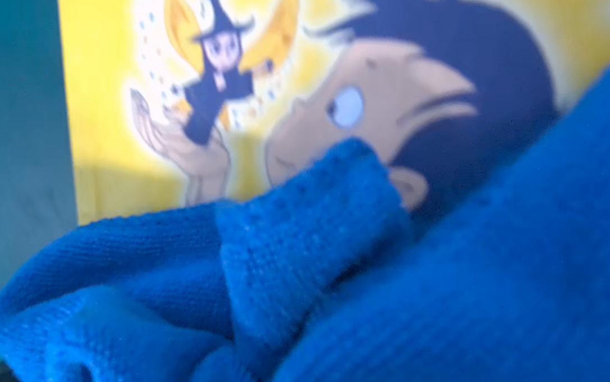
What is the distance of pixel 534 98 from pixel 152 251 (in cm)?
8.2

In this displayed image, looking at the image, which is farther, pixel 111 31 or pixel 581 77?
pixel 111 31

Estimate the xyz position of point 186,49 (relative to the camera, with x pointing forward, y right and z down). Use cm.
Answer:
(9.5, -3.1, -3.3)

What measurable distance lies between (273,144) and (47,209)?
3.61 inches

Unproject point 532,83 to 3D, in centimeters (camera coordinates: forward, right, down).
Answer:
(7.8, 4.0, -1.7)

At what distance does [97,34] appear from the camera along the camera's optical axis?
10.3cm

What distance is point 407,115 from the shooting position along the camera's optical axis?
0.083 metres

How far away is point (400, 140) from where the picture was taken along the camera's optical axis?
0.276ft

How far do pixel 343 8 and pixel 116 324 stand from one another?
0.251 feet

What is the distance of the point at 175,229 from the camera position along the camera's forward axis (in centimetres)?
8.5

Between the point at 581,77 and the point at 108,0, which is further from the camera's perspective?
the point at 108,0

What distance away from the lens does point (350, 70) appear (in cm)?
8.5

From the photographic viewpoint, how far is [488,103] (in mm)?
80

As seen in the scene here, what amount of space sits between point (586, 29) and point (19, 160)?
0.520ft

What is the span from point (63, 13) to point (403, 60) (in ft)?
0.316

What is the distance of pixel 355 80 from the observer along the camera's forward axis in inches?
3.35

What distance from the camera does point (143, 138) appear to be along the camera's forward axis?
103 millimetres

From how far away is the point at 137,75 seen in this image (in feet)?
0.330

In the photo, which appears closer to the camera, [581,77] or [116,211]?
[581,77]

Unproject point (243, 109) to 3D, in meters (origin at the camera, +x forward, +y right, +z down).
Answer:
(0.094, -0.016, -0.019)

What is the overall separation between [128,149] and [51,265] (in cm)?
3.8
